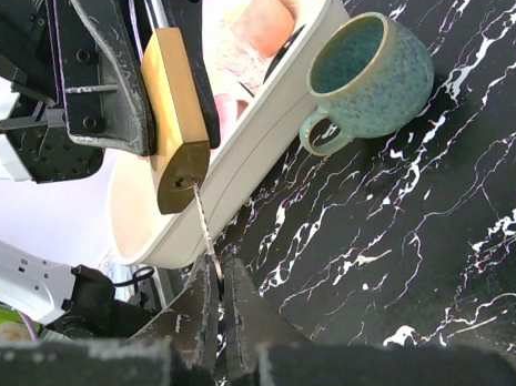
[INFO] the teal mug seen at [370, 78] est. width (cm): 14
